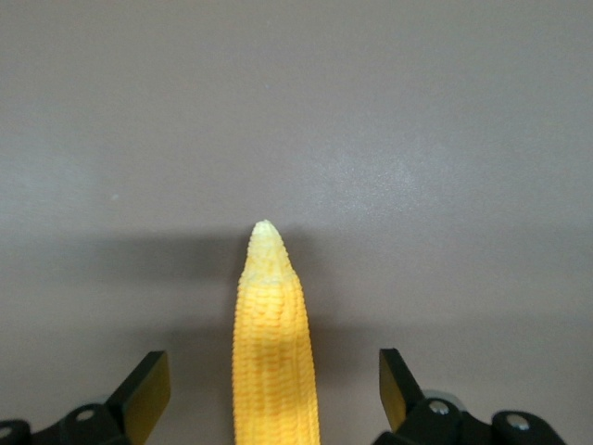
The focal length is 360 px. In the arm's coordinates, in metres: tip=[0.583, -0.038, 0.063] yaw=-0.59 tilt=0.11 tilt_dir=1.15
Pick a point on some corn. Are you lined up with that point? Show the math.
Corn: pixel (274, 393)
Where the gripper would land: (278, 340)
Error right in the image ≈ -0.002 m
Error up in the image ≈ -0.028 m
Image right, in the arm's axes = (cos(yaw), sin(yaw)) = (cos(-0.59), sin(-0.59)) = (0.831, -0.556)
Image up, in the arm's axes = (-sin(yaw), cos(yaw)) = (0.556, 0.831)
Move = error right × image right + error up × image up = -0.002 × (0.831, -0.556) + (-0.028) × (0.556, 0.831) = (-0.017, -0.022) m
Target = tip + move = (0.583, -0.038) + (-0.017, -0.022) = (0.566, -0.060) m
Distance to move = √((-0.017)² + (-0.022)²) = 0.028 m
Lined up (within 0.02 m)? 0.028 ≥ 0.02, so no
